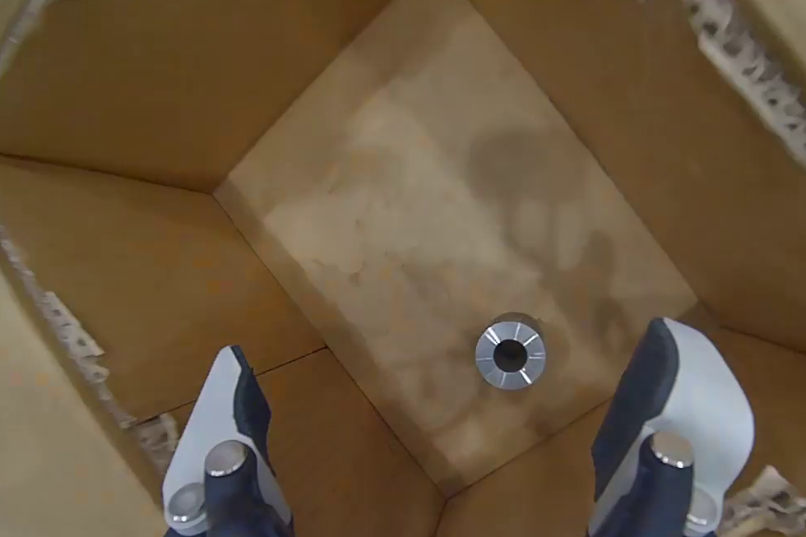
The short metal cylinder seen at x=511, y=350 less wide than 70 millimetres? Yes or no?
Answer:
Yes
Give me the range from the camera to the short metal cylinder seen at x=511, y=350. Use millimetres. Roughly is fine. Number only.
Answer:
220
